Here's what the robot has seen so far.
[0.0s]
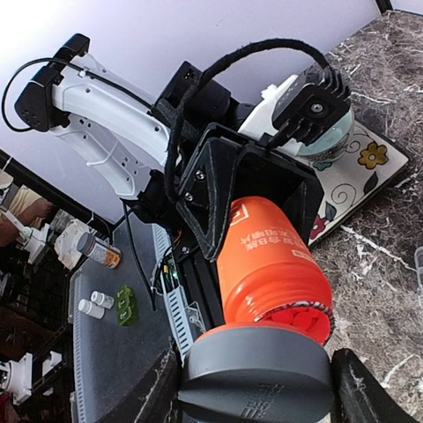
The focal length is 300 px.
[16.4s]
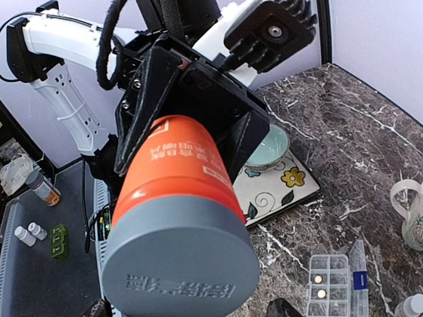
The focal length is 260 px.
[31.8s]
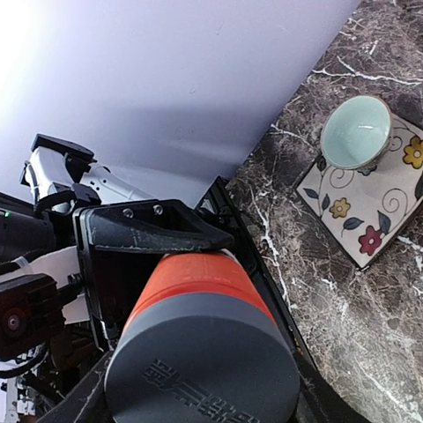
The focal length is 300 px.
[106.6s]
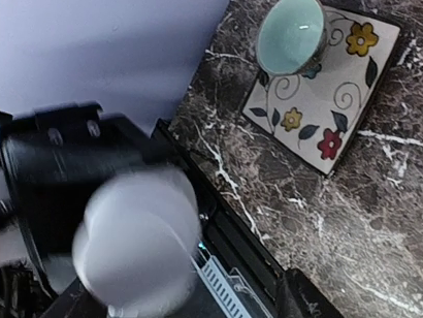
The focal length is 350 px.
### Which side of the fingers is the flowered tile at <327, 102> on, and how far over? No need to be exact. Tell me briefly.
Looks like 18 cm to the right.

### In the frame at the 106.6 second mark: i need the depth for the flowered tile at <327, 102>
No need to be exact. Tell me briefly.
Approximately 44 cm.

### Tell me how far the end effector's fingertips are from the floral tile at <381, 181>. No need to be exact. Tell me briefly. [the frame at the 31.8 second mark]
40 cm in a straight line.

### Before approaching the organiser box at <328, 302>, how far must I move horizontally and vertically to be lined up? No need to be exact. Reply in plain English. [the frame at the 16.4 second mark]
Needs 21 cm to the right and 22 cm down to point at the organiser box at <328, 302>.

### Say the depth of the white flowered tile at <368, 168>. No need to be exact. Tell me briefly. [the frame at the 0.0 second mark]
About 42 cm from the camera.

